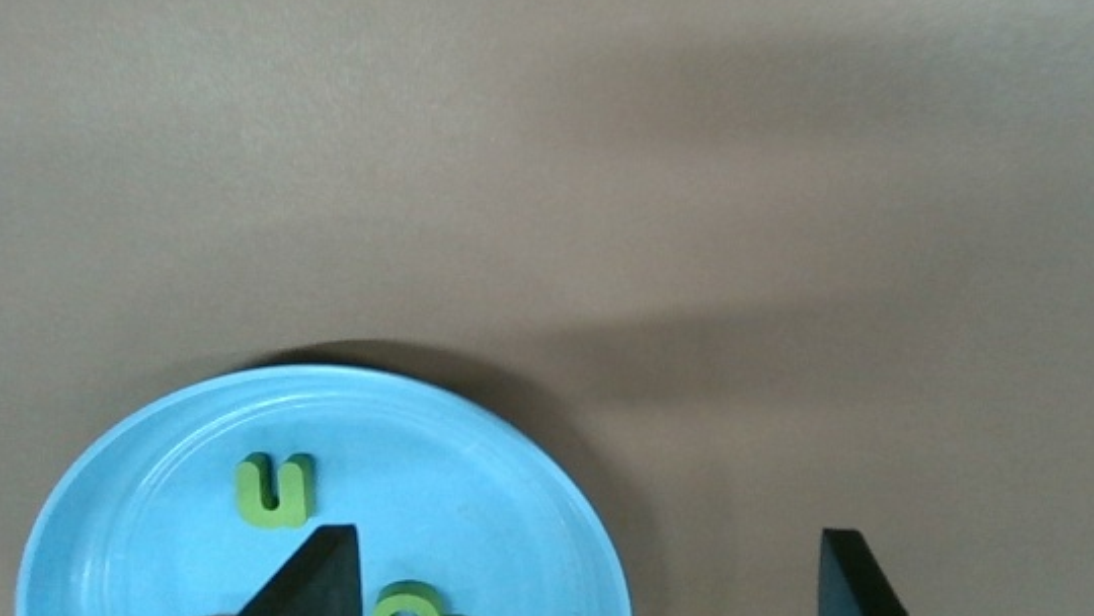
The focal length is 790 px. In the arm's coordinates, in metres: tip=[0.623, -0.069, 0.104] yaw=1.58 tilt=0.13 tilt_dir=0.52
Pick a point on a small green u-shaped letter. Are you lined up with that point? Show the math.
Small green u-shaped letter: at (282, 505)
Going straight down, the gripper lands at: (588, 392)
Error right in the picture ~ -0.103 m
Error up in the picture ~ -0.032 m
Picture right, in the arm's axes = (cos(yaw), sin(yaw)) = (cos(1.58), sin(1.58)) = (-0.009, 1.000)
Picture up, in the arm's axes = (-sin(yaw), cos(yaw)) = (-1.000, -0.009)
Move = error right * picture right + error up * picture up = -0.103 * (-0.009, 1.000) + (-0.032) * (-1.000, -0.009) = (0.033, -0.103) m
Target = tip + move = (0.623, -0.069) + (0.033, -0.103) = (0.656, -0.172) m
Distance to move = sqrt(0.033**2 + (-0.103)**2) = 0.108 m
Lined up (within 0.02 m)? 0.108 >= 0.02, so no
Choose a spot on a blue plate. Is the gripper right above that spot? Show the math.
Blue plate: at (142, 546)
Going straight down, the gripper lands at: (588, 392)
Error right in the picture ~ -0.154 m
Error up in the picture ~ -0.048 m
Picture right, in the arm's axes = (cos(yaw), sin(yaw)) = (cos(1.58), sin(1.58)) = (-0.009, 1.000)
Picture up, in the arm's axes = (-sin(yaw), cos(yaw)) = (-1.000, -0.009)
Move = error right * picture right + error up * picture up = -0.154 * (-0.009, 1.000) + (-0.048) * (-1.000, -0.009) = (0.049, -0.154) m
Target = tip + move = (0.623, -0.069) + (0.049, -0.154) = (0.672, -0.223) m
Distance to move = sqrt(0.049**2 + (-0.154)**2) = 0.162 m
Lined up (within 0.02 m)? 0.162 >= 0.02, so no
